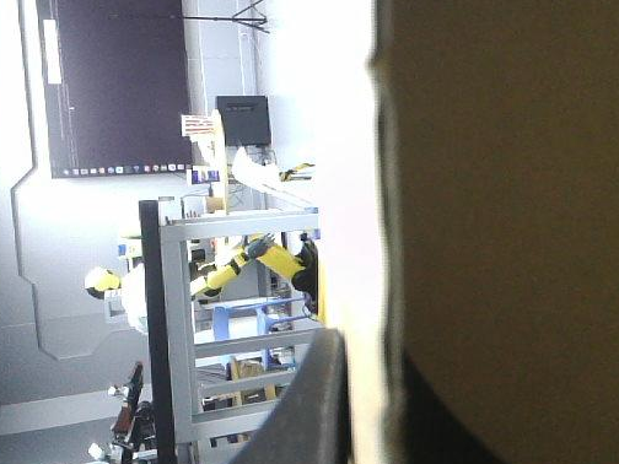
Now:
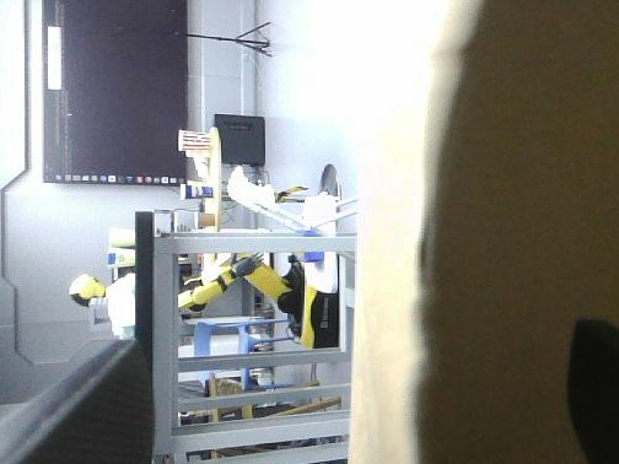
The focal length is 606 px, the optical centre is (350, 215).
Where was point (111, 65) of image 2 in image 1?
[108, 55]
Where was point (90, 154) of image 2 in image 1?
[95, 146]
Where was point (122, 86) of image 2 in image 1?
[121, 75]
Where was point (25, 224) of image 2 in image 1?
[37, 221]
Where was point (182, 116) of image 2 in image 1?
[183, 100]
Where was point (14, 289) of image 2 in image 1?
[32, 286]
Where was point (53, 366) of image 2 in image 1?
[77, 360]
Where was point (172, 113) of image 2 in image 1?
[173, 99]
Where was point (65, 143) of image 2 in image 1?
[70, 136]
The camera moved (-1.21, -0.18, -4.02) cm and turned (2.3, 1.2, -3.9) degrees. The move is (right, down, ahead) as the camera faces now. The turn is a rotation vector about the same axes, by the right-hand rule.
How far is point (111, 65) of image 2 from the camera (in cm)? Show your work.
Same point in image 1: (108, 55)
Lens distortion: small
Without the rotation = (108, 55) rotated by (-2.3, -1.2, 3.9) degrees = (106, 63)
Disparity in x = 106 - 111 = -5 px, too small to triangulate
Depth by eye ~ 444.2 cm
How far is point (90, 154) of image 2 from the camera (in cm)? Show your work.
Same point in image 1: (95, 146)
Lens distortion: small
Without the rotation = (95, 146) rotated by (-2.3, -1.2, 3.9) degrees = (86, 152)
Disparity in x = 86 - 90 = -4 px, too small to triangulate
Depth by eye ~ 442.5 cm
